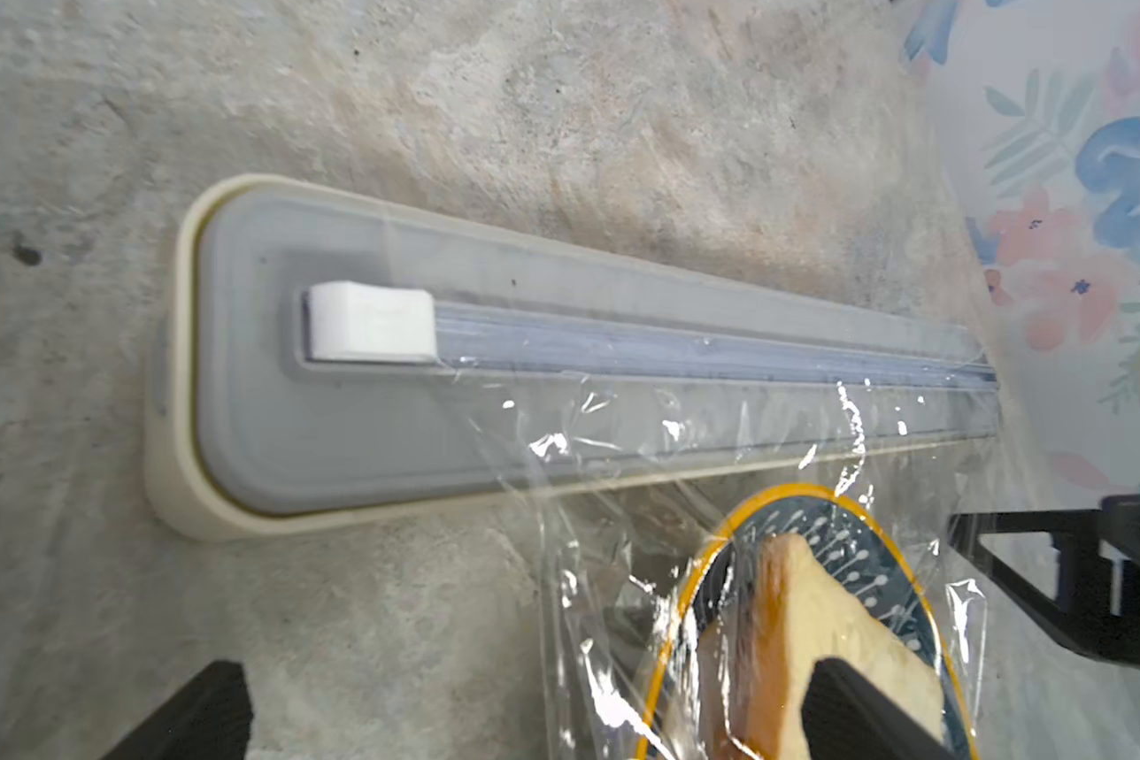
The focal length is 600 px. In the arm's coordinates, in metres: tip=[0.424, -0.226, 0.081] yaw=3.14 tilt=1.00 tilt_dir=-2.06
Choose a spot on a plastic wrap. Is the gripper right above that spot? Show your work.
Plastic wrap: at (652, 676)
Spot straight below the gripper: (375, 649)
Error right in the image ≈ 0.068 m
Error up in the image ≈ -0.008 m
Image right, in the arm's axes = (cos(yaw), sin(yaw)) = (cos(3.14), sin(3.14)) = (-1.000, 0.002)
Image up, in the arm's axes = (-sin(yaw), cos(yaw)) = (-0.002, -1.000)
Move = error right × image right + error up × image up = 0.068 × (-1.000, 0.002) + (-0.008) × (-0.002, -1.000) = (-0.068, 0.008) m
Goal = tip + move = (0.424, -0.226) + (-0.068, 0.008) = (0.356, -0.218) m
Distance to move = √((-0.068)² + 0.008²) = 0.068 m
Lined up (within 0.02 m)? 0.068 ≥ 0.02, so no
